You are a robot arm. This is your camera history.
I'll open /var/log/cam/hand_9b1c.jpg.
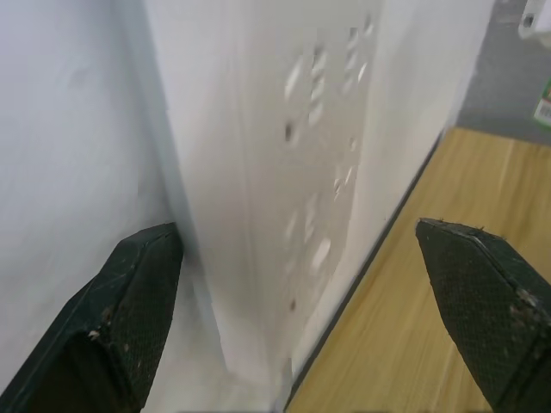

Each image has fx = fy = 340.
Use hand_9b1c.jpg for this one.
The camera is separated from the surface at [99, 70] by 6.8 cm.
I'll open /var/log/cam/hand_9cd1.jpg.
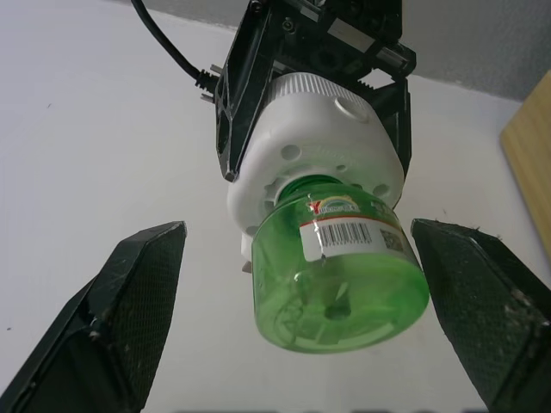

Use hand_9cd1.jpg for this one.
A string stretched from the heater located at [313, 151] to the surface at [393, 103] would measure 6.6 cm.
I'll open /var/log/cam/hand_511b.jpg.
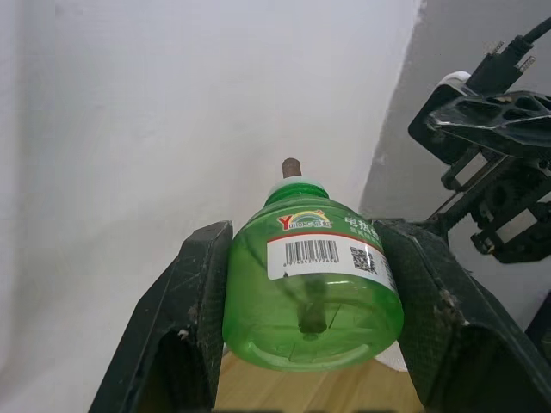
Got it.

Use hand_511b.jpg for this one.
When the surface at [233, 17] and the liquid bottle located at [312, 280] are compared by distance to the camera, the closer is the liquid bottle located at [312, 280].
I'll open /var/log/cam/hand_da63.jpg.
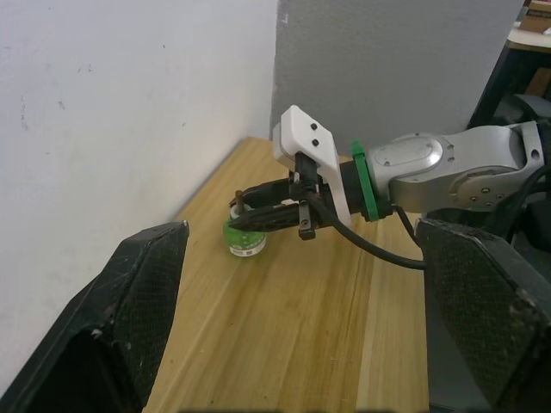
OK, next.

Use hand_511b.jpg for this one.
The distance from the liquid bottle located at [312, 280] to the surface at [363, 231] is 2.1 cm.
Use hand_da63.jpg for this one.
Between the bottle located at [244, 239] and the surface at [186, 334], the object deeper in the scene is the bottle located at [244, 239].
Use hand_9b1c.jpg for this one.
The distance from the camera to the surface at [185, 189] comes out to 8.0 cm.
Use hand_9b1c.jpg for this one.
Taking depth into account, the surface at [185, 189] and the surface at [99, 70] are 3.0 cm apart.
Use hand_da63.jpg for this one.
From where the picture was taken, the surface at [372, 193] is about 28.2 cm away.
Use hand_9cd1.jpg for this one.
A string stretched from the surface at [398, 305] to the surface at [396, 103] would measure 9.2 cm.
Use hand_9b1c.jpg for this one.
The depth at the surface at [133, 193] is 8.4 cm.
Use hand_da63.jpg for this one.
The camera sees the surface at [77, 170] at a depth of 24.7 cm.
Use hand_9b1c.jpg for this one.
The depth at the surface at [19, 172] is 6.4 cm.
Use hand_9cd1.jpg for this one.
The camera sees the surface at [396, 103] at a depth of 14.6 cm.
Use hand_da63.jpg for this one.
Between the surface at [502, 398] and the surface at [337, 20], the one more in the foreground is the surface at [502, 398].
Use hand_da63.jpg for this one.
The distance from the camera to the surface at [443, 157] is 26.4 cm.
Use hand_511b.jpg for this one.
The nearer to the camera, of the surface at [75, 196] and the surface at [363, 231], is the surface at [363, 231].
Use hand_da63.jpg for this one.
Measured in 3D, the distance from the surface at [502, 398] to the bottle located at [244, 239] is 29.8 cm.
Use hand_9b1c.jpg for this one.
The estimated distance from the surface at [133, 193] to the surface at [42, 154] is 2.2 cm.
